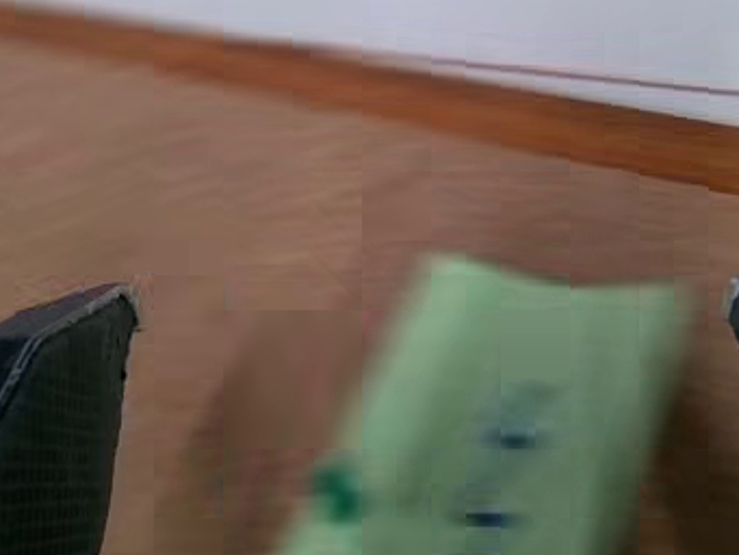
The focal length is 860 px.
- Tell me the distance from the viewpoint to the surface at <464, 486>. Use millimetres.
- approx. 147 millimetres
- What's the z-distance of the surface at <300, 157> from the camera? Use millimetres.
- approx. 216 millimetres
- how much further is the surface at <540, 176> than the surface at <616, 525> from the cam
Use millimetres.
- approx. 56 millimetres
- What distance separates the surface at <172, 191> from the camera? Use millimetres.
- approx. 218 millimetres
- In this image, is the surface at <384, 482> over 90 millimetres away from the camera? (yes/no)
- yes
